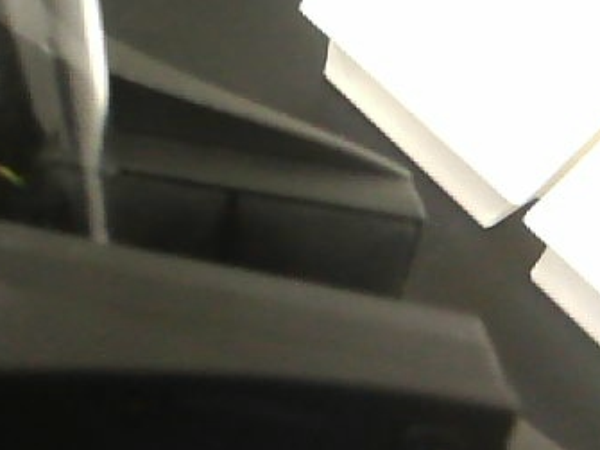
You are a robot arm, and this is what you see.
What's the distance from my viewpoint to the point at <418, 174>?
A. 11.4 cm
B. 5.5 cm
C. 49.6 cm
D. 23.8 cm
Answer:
C
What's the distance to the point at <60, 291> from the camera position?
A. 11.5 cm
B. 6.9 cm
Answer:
B
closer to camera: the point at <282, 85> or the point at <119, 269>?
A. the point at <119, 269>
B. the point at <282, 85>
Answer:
A
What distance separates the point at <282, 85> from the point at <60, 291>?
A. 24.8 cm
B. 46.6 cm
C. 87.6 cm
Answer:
B
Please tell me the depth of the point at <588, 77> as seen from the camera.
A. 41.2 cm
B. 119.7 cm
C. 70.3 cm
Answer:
A
